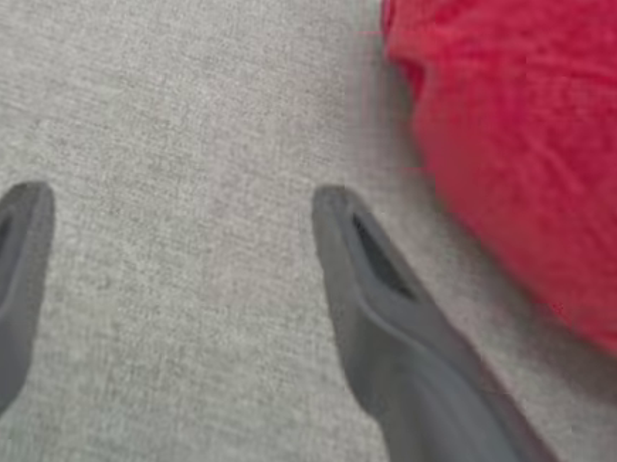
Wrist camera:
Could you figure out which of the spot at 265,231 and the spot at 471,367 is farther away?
The spot at 265,231 lies farther out.
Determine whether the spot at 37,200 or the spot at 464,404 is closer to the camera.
Going with the spot at 464,404.
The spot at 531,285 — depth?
Around 18.2 centimeters.
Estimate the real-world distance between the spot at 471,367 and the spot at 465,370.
Estimated: 0.1 centimeters.
